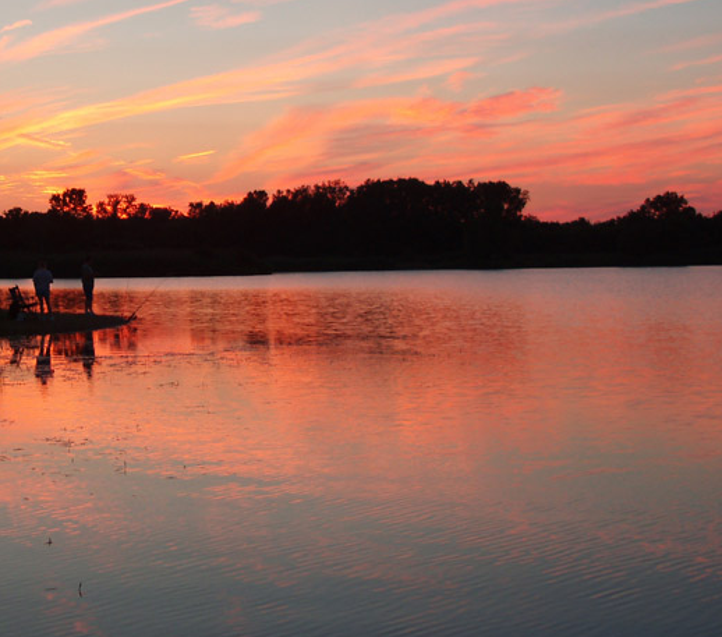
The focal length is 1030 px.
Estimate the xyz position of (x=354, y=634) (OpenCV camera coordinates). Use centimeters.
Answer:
(-4, 212, 689)

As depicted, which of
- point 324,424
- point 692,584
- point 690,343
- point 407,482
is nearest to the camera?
point 692,584

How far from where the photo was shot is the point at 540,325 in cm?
3568

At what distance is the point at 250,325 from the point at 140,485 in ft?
88.5

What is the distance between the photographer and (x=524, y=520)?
9.70 metres

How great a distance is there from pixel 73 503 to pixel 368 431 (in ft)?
17.1

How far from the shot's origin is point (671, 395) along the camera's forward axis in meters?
17.9

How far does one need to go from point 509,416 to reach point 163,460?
5.74m

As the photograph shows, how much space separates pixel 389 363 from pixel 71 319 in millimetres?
17768

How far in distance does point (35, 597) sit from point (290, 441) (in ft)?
21.3

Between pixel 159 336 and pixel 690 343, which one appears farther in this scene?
pixel 159 336

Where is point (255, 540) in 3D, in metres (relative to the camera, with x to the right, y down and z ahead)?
(-0.94, 1.98, 9.17)

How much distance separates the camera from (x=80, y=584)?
8005 mm

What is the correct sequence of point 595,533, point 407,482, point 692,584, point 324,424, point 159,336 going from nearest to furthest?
1. point 692,584
2. point 595,533
3. point 407,482
4. point 324,424
5. point 159,336

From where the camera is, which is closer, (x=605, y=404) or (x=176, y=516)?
(x=176, y=516)

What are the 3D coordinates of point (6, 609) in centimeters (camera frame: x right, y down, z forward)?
(-257, 212, 748)

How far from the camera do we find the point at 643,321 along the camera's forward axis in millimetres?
36892

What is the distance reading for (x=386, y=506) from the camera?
33.9 feet

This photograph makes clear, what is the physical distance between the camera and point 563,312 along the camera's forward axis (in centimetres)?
4307

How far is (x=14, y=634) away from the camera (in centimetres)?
699

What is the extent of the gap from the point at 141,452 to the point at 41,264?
21432mm

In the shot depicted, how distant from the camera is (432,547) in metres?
8.89

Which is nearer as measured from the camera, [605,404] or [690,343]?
[605,404]
